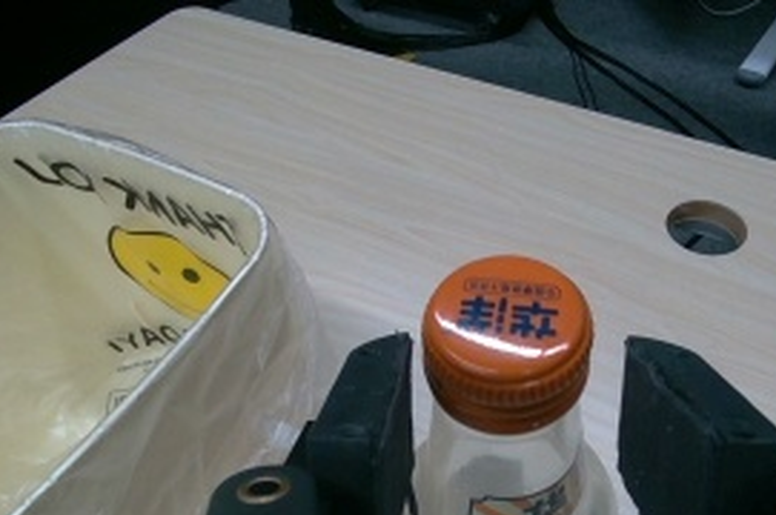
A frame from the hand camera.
Query: width of the orange cap @ 508,333?
(A) 4.3 centimeters (B) 8.0 centimeters (C) 14.8 centimeters (D) 2.4 centimeters
Result: (D) 2.4 centimeters
Query: what depth is the orange cap @ 508,333 at
(A) 63.7 centimeters (B) 32.9 centimeters (C) 17.0 centimeters (D) 8.8 centimeters
Result: (D) 8.8 centimeters
